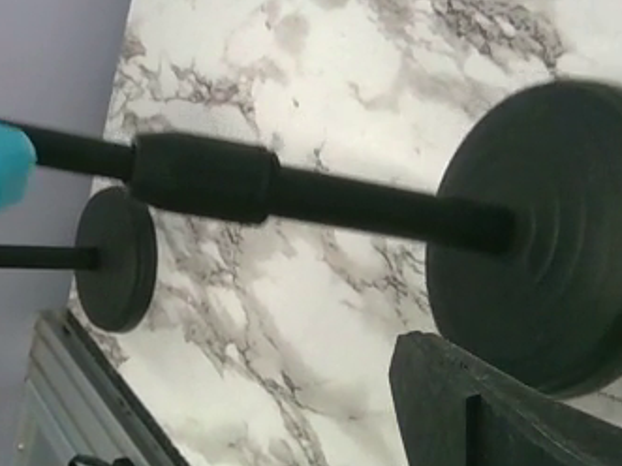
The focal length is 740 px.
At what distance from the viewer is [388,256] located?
13.68 inches

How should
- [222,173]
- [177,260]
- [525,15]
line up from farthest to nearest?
1. [177,260]
2. [525,15]
3. [222,173]

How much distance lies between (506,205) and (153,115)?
312 millimetres

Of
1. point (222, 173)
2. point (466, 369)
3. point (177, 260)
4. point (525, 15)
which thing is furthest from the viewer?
point (177, 260)

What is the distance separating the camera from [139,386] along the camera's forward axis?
1.695ft

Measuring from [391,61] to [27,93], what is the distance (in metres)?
0.343

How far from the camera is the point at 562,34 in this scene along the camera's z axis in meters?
0.288

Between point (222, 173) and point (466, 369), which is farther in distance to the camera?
point (222, 173)

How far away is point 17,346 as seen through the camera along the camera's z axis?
26.00 inches

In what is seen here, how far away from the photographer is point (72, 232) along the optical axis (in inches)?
25.21

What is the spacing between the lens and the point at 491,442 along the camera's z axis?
102 mm

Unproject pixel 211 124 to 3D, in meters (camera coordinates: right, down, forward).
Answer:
(-0.063, -0.067, 0.461)

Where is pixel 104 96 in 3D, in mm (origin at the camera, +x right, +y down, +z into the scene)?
(-175, -115, 611)

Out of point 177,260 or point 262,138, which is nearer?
point 262,138

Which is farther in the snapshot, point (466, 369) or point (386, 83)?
point (386, 83)

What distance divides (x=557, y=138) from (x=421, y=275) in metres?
0.094

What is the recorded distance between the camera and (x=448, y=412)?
12.0 centimetres

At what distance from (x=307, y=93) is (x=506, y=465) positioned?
12.42 inches

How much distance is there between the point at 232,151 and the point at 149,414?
1.128 ft

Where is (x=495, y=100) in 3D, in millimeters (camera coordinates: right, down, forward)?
(73, -53, 308)

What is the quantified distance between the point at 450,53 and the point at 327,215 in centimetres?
13.2

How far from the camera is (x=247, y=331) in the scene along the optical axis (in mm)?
424

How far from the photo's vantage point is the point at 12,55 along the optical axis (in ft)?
1.806
